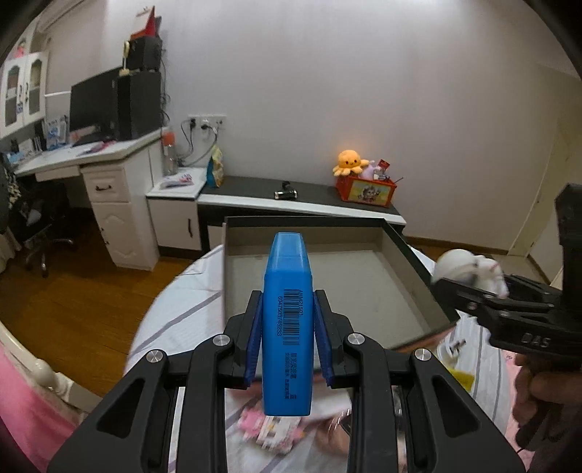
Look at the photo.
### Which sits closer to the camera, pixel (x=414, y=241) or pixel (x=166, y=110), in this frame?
pixel (x=166, y=110)

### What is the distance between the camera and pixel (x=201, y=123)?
about 1.139 meters

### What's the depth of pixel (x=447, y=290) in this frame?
about 0.127 meters

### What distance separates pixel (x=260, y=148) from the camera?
about 1.275 meters

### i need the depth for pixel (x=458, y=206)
about 1.514 meters

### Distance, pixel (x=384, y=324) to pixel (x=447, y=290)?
about 0.158 meters

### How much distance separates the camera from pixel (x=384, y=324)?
about 0.264 meters

